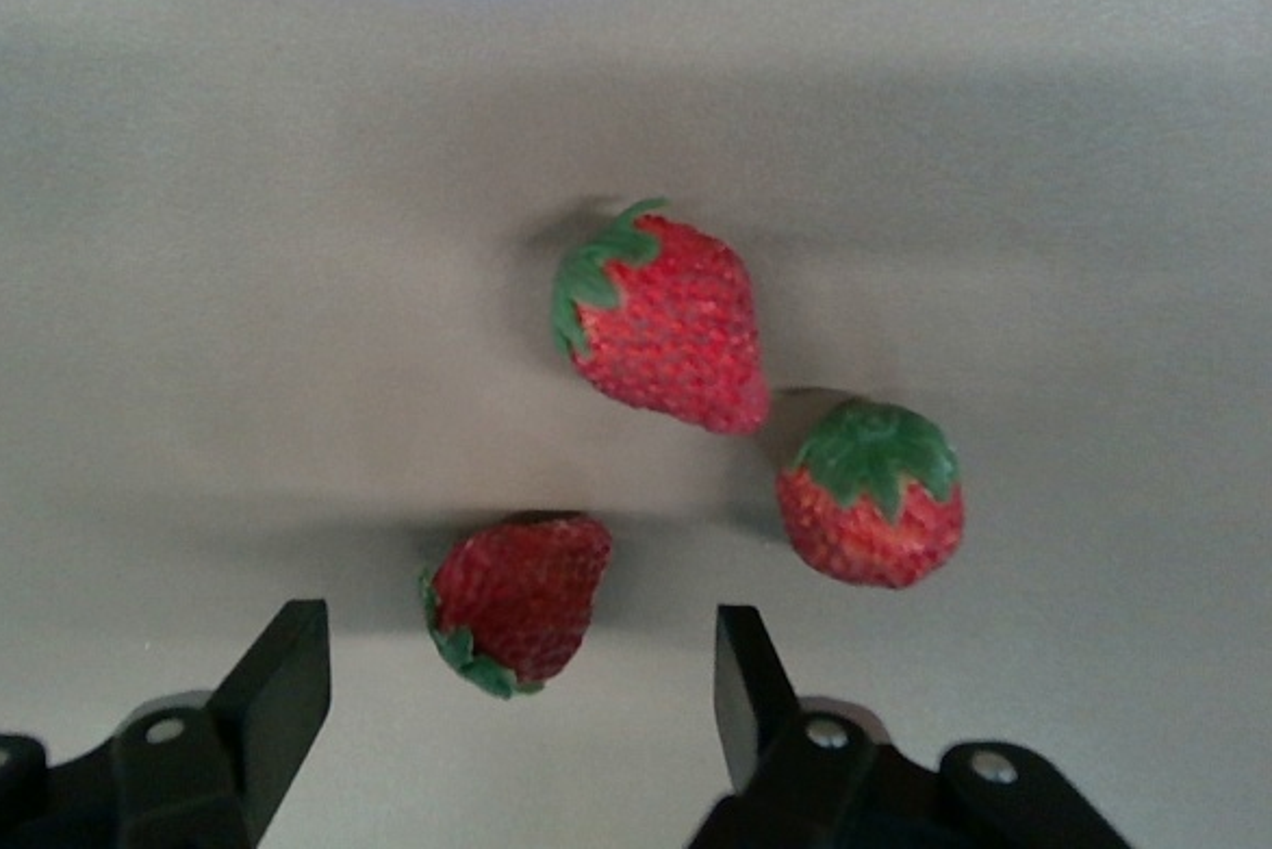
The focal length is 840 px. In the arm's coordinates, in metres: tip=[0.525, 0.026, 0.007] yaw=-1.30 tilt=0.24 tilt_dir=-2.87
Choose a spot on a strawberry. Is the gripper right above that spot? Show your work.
Strawberry: at (652, 296)
Spot straight below the gripper: (527, 637)
Error right in the picture ~ 0.022 m
Error up in the picture ~ 0.074 m
Picture right, in the arm's axes = (cos(yaw), sin(yaw)) = (cos(-1.30), sin(-1.30)) = (0.267, -0.964)
Picture up, in the arm's axes = (-sin(yaw), cos(yaw)) = (0.964, 0.267)
Move = error right * picture right + error up * picture up = 0.022 * (0.267, -0.964) + 0.074 * (0.964, 0.267) = (0.077, -0.001) m
Goal = tip + move = (0.525, 0.026) + (0.077, -0.001) = (0.602, 0.025) m
Distance to move = sqrt(0.077**2 + (-0.001)**2) = 0.077 m
Lined up (within 0.02 m)? 0.077 >= 0.02, so no
